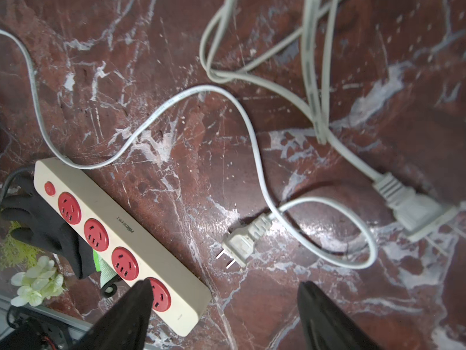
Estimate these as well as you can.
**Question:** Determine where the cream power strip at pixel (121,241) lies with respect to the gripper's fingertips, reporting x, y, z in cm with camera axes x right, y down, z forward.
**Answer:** (-10.5, 1.2, 10.8)

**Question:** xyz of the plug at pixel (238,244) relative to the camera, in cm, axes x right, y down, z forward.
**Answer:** (1.3, 5.4, 16.7)

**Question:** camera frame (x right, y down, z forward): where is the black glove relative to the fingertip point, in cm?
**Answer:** (-25.6, 2.9, 19.5)

